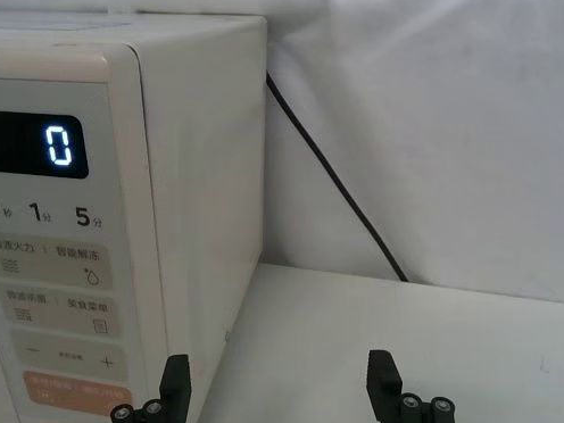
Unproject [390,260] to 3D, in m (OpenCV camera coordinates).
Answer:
(0.116, 0.053, 0.485)

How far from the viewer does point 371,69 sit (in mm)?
398

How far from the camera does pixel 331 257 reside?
0.50 meters

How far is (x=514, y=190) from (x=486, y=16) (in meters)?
0.15

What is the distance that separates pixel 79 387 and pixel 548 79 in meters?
0.40

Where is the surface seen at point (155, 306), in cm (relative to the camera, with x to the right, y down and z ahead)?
(-5.8, 4.3, 20.0)

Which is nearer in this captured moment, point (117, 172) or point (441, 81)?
point (117, 172)

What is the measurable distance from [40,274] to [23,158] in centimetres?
5.3

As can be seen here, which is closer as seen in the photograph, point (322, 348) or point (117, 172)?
point (117, 172)

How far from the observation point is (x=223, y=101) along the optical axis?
0.919 ft

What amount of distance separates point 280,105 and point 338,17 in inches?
3.76

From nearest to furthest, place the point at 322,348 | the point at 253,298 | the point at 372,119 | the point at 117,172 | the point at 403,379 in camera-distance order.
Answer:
1. the point at 117,172
2. the point at 403,379
3. the point at 322,348
4. the point at 372,119
5. the point at 253,298

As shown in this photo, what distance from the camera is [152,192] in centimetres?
18.2

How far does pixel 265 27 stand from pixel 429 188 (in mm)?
212

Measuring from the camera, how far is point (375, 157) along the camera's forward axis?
43.6cm

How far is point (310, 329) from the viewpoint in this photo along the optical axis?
0.41m

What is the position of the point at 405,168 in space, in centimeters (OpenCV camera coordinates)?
(11.7, -4.0, 43.3)

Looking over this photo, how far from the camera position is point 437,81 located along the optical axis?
391mm

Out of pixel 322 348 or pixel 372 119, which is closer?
pixel 322 348

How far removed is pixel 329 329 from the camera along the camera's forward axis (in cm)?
41.4

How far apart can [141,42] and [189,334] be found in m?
0.16

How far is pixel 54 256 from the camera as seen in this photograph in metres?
0.18

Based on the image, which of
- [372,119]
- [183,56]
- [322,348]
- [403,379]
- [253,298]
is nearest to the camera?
[183,56]
